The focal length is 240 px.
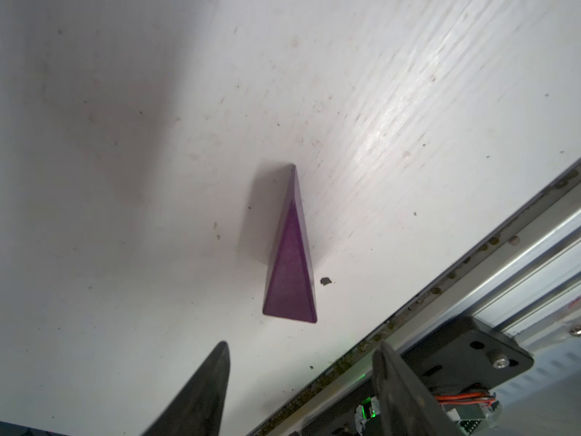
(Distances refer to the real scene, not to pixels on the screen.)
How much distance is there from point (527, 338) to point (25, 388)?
0.382 metres

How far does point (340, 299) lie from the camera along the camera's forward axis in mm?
149

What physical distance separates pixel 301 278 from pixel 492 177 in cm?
9.5

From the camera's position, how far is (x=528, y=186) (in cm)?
10.7

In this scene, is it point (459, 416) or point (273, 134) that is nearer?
point (273, 134)

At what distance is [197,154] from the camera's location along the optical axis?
0.105m

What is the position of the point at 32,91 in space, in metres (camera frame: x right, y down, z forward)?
(-0.096, -0.044, 0.095)

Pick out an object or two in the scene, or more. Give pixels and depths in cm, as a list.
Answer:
- loose purple wedge [290,264]: 9.7 cm

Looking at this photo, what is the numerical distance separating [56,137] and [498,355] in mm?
260

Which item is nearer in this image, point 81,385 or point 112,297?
point 112,297

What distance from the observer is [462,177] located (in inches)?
4.17

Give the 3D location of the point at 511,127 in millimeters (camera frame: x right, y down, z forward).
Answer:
(89, -34, 94)

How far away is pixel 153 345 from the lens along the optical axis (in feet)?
0.587

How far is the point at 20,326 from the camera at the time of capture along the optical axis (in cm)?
17.1

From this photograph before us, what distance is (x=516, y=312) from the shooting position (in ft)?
0.495

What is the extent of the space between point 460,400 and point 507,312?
0.238 feet

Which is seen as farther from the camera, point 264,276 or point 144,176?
point 264,276

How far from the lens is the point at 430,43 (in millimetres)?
81
